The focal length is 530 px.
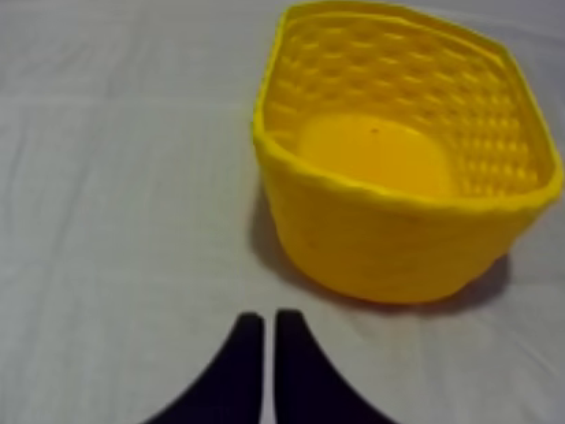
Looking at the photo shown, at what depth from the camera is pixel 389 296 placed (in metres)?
0.32

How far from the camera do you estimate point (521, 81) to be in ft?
1.12

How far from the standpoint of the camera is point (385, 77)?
1.390ft

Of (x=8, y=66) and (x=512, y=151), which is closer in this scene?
(x=512, y=151)

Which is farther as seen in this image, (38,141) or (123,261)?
(38,141)

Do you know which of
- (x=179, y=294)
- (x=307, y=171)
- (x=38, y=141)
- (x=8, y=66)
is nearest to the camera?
(x=307, y=171)

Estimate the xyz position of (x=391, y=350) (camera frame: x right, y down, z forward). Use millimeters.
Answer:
(65, 83, 306)

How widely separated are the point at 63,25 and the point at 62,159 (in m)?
0.23

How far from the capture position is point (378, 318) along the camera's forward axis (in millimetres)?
322

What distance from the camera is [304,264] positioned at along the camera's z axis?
32.0 centimetres

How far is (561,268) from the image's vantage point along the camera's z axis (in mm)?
374

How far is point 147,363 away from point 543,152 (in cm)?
26.9

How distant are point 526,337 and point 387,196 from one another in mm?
166

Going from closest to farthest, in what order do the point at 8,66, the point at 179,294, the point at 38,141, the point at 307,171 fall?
the point at 307,171 < the point at 179,294 < the point at 38,141 < the point at 8,66

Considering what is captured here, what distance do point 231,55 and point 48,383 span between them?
0.36 m

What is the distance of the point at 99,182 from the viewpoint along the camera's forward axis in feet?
1.21

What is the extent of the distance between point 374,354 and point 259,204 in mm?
136

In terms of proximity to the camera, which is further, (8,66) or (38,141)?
(8,66)

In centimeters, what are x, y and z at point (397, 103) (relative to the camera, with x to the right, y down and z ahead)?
(9.6, -9.1, 43.4)

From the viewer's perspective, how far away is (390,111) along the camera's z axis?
1.443 feet

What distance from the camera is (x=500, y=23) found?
65.7 cm

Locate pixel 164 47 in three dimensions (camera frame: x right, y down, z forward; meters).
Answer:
(-0.118, -0.165, 0.507)

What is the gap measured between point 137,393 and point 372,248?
0.487ft
